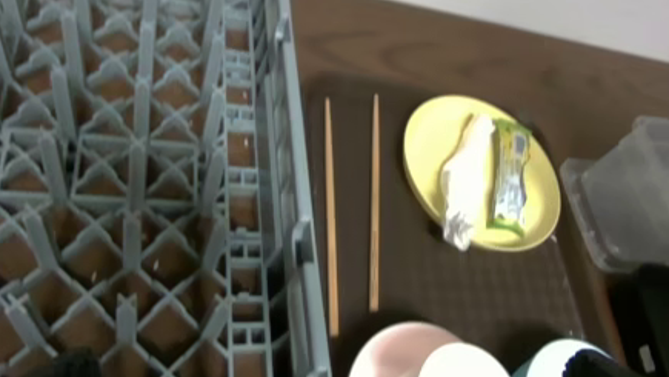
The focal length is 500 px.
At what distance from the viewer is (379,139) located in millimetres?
516

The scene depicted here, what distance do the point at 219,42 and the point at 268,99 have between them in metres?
0.060

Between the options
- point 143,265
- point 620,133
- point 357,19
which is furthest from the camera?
point 620,133

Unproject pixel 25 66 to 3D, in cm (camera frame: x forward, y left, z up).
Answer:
(40.7, 25.5, 10.0)

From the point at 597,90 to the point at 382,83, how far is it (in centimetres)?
34.8

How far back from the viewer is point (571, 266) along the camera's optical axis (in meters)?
0.518

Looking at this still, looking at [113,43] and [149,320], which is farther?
[113,43]

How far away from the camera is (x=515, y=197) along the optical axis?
50.9 centimetres

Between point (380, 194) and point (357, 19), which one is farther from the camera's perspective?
point (357, 19)

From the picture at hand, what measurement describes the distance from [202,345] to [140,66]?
221 mm

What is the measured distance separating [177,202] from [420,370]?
0.220m

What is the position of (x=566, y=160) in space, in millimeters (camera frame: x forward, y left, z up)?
(595, -275, 33)

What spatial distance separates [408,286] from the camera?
0.441 m

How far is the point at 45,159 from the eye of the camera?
316 millimetres

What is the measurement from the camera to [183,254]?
1.243 ft

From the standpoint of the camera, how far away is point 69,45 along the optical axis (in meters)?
0.407

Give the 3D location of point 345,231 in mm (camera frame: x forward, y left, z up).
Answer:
(448, -9, -39)

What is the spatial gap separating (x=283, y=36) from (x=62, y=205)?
216 millimetres

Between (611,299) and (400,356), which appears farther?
(611,299)

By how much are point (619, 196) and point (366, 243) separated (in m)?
0.292

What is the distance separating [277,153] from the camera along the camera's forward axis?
39.0 cm

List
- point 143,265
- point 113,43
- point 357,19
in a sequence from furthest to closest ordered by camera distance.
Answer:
point 357,19 → point 113,43 → point 143,265

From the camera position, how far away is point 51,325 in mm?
328
